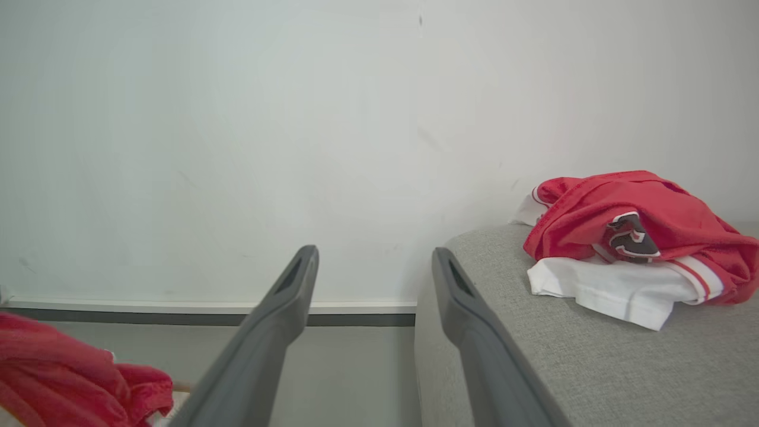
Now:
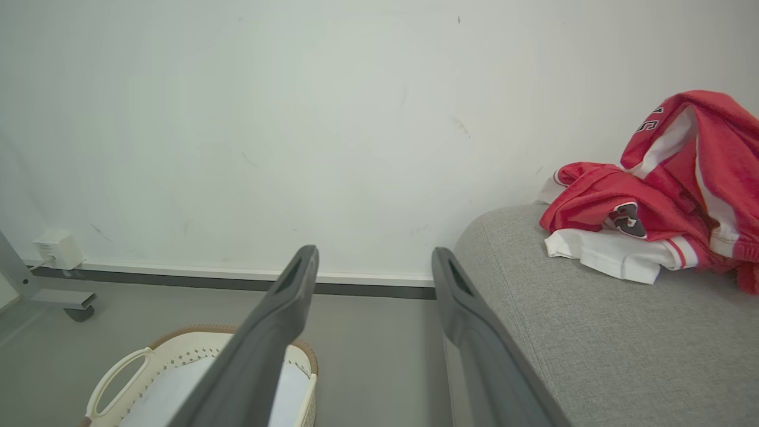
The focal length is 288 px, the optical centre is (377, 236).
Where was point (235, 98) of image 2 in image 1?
[168, 110]
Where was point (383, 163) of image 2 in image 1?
[344, 181]
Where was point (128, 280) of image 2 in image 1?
[63, 317]
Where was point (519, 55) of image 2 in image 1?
[487, 60]
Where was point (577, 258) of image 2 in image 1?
[571, 297]
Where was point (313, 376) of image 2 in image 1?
out of view
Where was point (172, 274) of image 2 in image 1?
[111, 310]
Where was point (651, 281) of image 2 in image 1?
[659, 324]
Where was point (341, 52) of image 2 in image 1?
[287, 57]
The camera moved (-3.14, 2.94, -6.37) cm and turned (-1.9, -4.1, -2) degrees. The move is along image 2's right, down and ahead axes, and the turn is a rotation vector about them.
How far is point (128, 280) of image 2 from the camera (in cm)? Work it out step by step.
Match in image 1: (63, 317)
Lens distortion: too large to triangulate
Estimated depth ≈ 81.3 cm
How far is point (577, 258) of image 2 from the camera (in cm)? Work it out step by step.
Match in image 1: (571, 297)
Lens distortion: small
Without the rotation = (571, 297) rotated by (1.9, 4.1, 2) degrees = (599, 297)
Shift in y = 297 - 258 = 39 px
Pixels from centre = 297 - 236 = 61 px
Depth = (focal length × move down - pixels from centre × move ahead) / shift = (288 × 2.94 - 61 × (-6.37)) / 39 = (846.72 - (-388.57)) / 39 = 1235.29 / 39 = 31.7 cm
